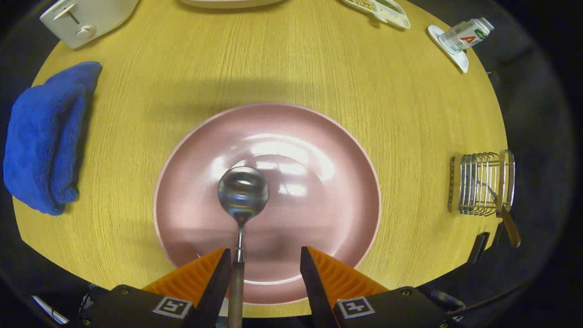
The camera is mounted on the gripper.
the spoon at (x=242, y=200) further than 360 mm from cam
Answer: No.
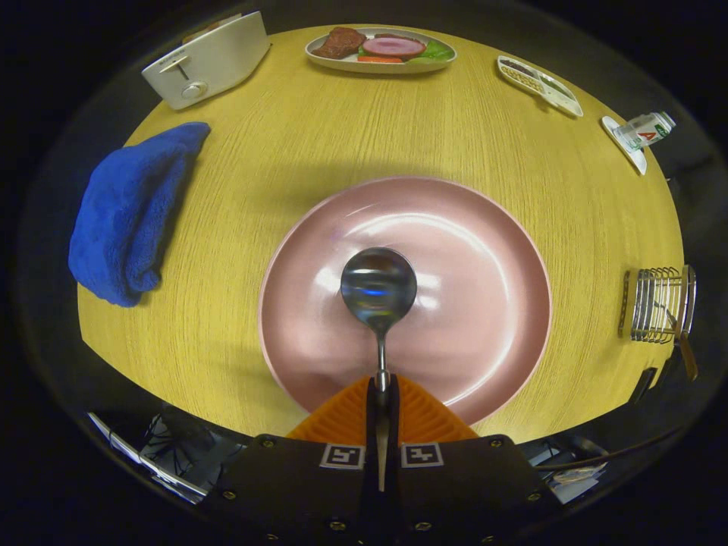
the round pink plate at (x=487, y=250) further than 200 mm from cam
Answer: No.
